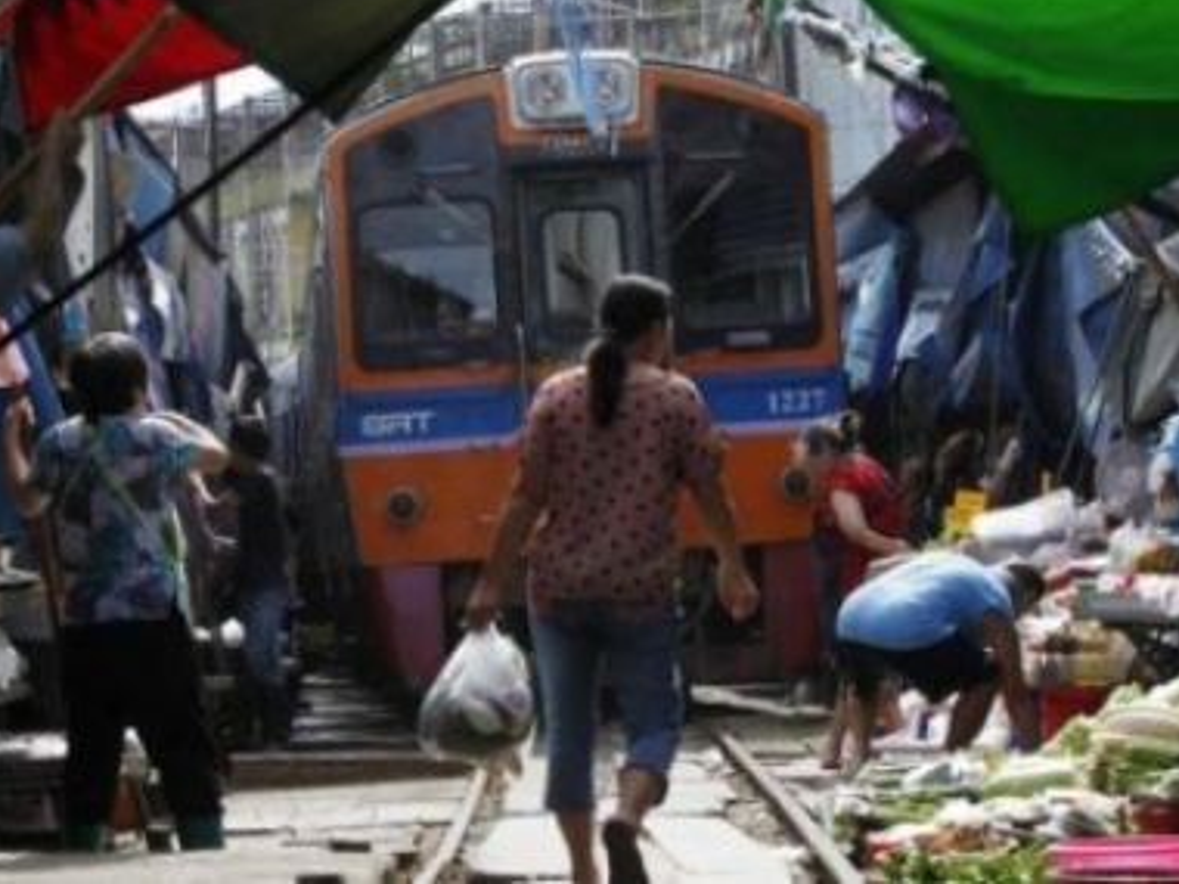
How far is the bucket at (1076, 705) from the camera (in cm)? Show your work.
Endpoints: (1039, 731), (1111, 687)
Physical span ≈ 33.7 cm
Span in pixels = √((1111 - 1039)² + (731 - 687)²) = 84 px
Focal length ≈ 5960 px
Distance from the camera = focal length × physical span / span in pixels = 5960 × 33.7 / 84 = 2391.1 cm
